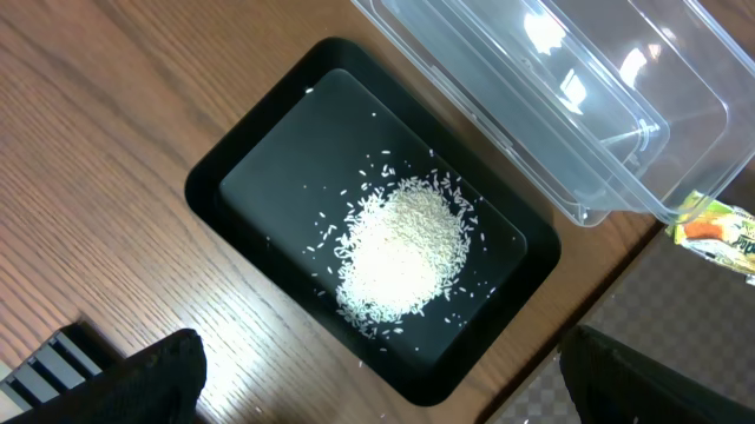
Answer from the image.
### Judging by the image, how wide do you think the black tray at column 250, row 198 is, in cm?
That'd be about 20.5 centimetres.

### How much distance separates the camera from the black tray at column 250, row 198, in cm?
33.7 centimetres.

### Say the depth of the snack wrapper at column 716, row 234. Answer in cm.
About 35.9 centimetres from the camera.

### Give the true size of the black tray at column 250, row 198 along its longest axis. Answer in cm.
It measures roughly 29.4 centimetres.

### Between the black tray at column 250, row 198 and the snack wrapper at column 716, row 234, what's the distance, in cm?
It's about 43.5 centimetres.

